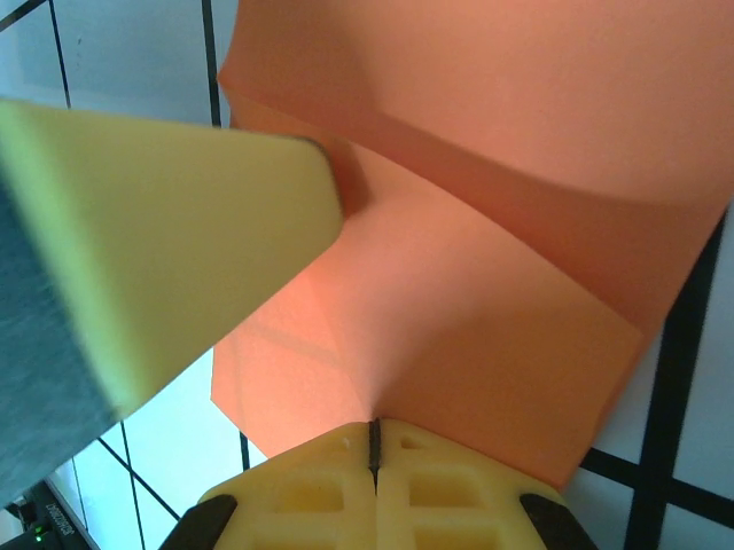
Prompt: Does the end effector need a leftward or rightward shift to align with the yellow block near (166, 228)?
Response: left

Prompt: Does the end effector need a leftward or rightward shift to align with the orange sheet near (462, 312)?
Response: right

